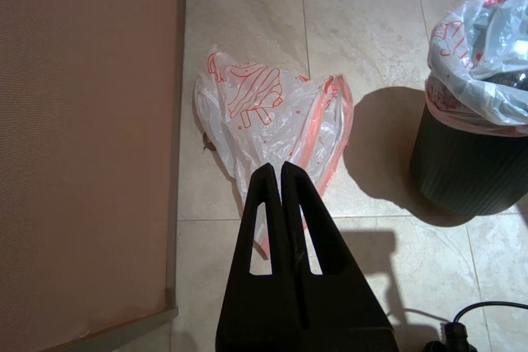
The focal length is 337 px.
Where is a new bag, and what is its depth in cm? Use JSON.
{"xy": [273, 108], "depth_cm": 64.3}
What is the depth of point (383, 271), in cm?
68.1
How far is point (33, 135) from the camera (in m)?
0.279
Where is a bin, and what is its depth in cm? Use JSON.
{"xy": [472, 170], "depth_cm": 51.9}
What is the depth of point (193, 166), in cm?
74.3
